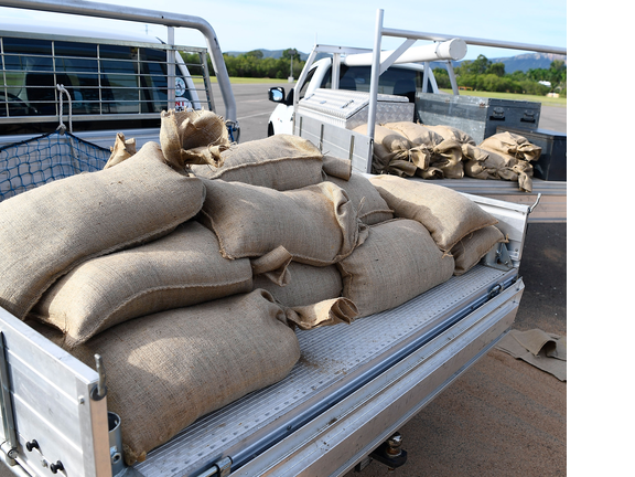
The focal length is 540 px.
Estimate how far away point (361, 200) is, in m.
2.69
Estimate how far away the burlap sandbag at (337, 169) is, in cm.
265.6
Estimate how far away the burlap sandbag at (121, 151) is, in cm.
218.6
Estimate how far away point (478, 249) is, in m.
2.79
